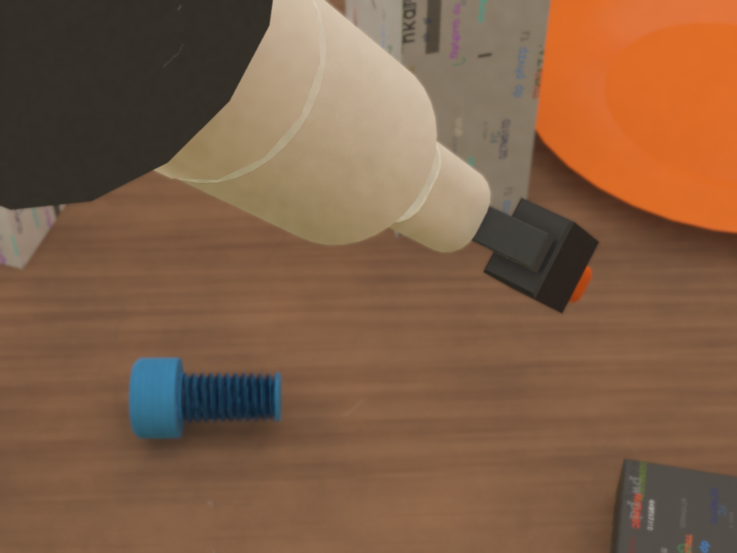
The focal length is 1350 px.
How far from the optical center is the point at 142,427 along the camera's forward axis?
1.675 ft

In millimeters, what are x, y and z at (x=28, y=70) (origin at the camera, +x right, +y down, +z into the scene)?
(-50, -30, 198)

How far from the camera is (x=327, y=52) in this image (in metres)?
0.275

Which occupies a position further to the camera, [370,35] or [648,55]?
[648,55]

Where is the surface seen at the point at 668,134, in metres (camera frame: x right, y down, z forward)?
(0.143, -0.067, 0.642)

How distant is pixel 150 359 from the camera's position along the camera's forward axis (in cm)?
51.9

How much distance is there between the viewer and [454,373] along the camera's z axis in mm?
550

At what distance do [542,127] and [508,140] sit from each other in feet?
0.194

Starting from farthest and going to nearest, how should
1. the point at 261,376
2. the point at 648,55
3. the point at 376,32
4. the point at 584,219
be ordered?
the point at 648,55, the point at 584,219, the point at 376,32, the point at 261,376

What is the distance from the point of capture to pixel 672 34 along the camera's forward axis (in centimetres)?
69.3

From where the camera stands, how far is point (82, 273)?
0.587 m

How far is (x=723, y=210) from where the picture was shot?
59.5 cm

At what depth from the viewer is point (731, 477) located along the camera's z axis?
485mm

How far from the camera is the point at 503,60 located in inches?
21.25

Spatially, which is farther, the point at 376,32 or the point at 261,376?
the point at 376,32

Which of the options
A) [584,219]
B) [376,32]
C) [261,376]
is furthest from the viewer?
[584,219]

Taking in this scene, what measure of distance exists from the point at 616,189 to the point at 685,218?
0.110 ft

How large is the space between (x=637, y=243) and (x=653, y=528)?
165 millimetres

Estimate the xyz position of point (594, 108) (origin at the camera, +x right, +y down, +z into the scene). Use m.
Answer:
(0.109, -0.081, 0.650)

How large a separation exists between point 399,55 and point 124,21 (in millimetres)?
332

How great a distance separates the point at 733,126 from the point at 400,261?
0.595 feet

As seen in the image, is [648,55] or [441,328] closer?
[441,328]

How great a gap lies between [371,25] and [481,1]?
0.230ft
